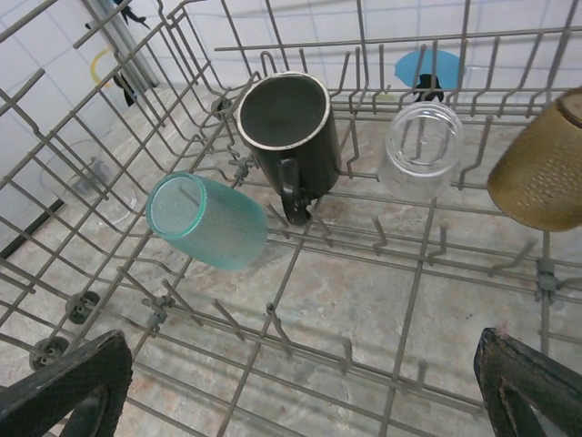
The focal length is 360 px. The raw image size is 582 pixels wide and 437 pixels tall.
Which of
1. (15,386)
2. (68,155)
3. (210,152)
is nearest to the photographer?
(15,386)

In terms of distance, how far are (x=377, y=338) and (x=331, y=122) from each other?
18.5 cm

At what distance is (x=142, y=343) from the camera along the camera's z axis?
31.9cm

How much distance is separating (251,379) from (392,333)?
0.127m

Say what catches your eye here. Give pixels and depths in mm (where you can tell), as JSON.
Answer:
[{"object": "black handled mug", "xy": [291, 127], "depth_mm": 287}, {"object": "faint clear glass", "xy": [91, 173]}, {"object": "pale teal cup", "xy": [207, 223], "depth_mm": 271}, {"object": "amber tumbler", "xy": [541, 173], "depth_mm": 235}]

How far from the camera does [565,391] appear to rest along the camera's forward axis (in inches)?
2.49

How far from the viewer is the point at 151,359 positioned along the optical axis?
343mm

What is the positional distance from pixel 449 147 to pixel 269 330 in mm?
219

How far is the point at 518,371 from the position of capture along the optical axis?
76mm

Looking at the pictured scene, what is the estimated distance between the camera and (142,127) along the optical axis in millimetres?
620

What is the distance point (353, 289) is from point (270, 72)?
387mm

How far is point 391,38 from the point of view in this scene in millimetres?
426

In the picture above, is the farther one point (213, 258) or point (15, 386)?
point (213, 258)

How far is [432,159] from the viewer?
0.861 ft

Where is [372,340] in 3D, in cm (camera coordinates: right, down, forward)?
(6.6, 10.2, 30.1)

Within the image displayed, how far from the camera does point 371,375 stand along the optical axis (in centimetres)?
27.4

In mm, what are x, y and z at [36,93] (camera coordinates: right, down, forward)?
(-435, -212, 594)

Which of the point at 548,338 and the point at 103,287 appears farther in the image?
the point at 103,287
